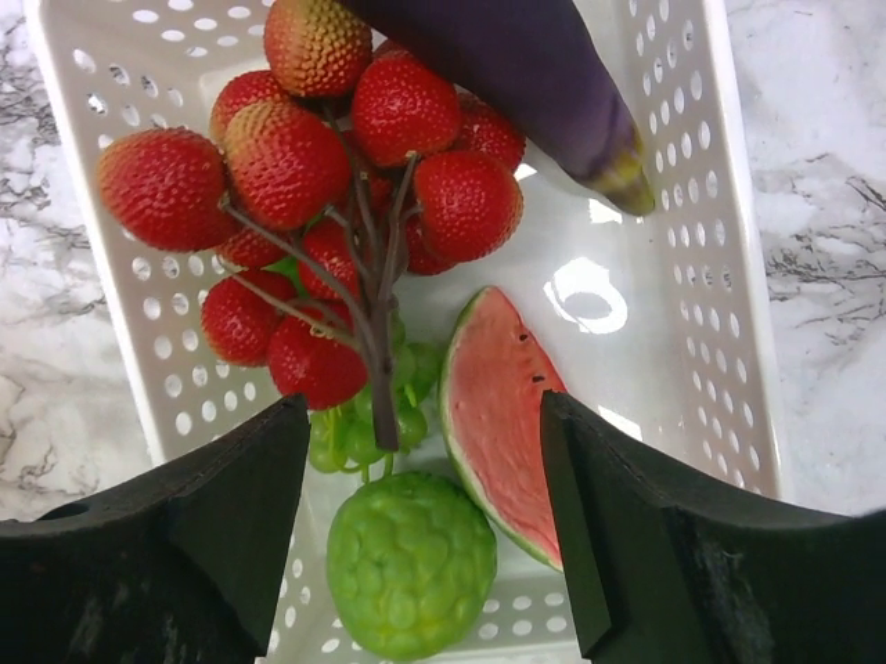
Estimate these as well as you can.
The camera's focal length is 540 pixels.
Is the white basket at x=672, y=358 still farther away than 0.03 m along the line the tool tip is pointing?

yes

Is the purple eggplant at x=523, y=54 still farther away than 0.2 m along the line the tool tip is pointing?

no

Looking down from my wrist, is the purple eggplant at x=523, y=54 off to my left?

no

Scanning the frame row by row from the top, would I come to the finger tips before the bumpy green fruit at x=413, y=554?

yes

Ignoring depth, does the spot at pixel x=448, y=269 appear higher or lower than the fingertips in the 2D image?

higher

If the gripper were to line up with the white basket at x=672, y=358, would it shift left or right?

right

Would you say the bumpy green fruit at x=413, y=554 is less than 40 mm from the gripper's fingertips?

no

